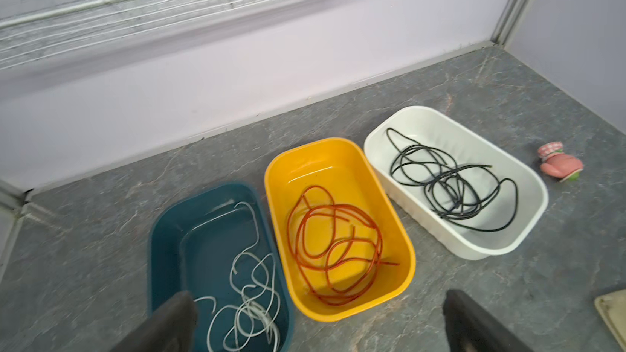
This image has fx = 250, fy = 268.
- from the fingertips, is the yellow plastic tub seen at (330,163) under 20 cm away
- no
- Nearest to the fingers out of the white bin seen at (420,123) and the teal plastic tub seen at (194,242)? Tell me briefly.
- The teal plastic tub is the closer one.
